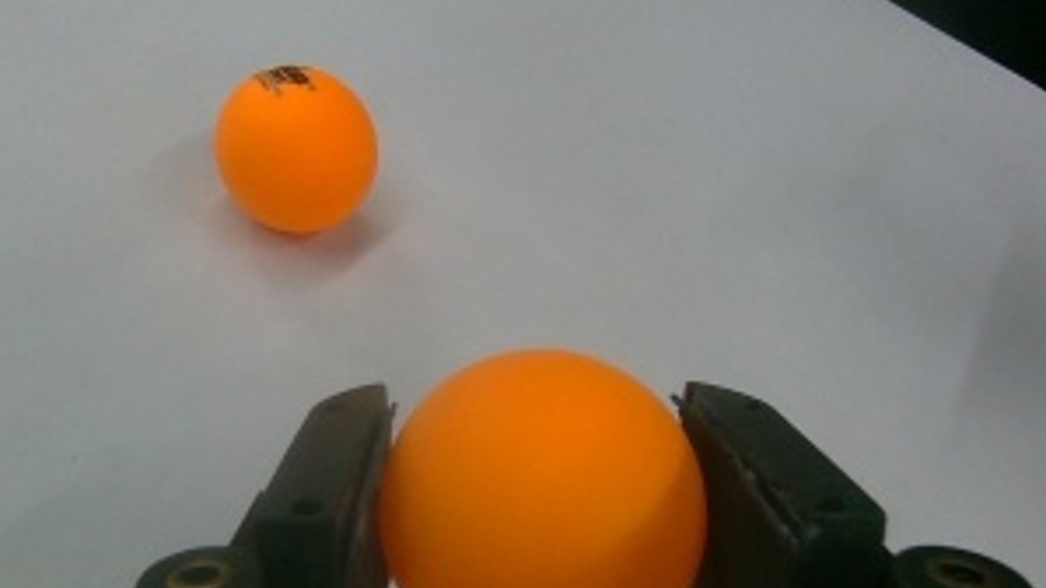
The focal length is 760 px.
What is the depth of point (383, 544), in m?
0.08
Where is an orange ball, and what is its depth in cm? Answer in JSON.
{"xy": [295, 127], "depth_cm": 17.4}
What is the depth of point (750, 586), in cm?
7.1
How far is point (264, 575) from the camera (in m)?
0.07
